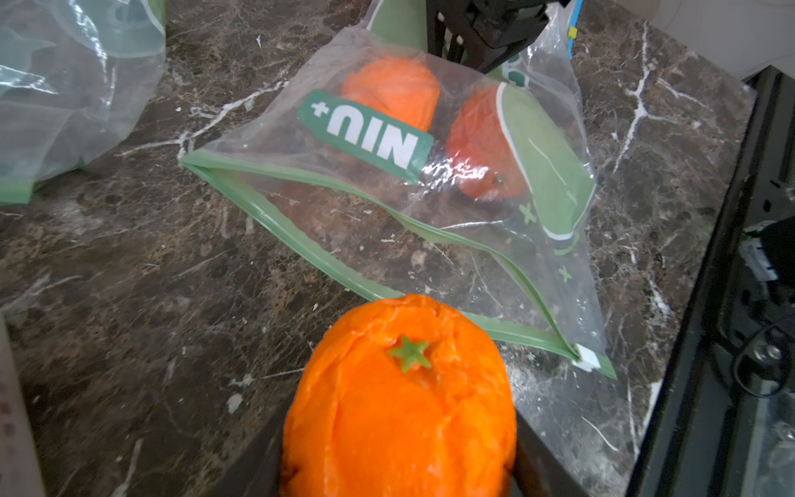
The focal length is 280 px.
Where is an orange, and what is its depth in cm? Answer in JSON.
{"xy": [387, 432], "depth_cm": 5.8}
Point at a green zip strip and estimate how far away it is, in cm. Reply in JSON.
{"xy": [362, 285], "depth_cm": 19.9}
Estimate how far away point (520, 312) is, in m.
0.207
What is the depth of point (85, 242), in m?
0.186
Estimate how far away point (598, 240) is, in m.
0.239
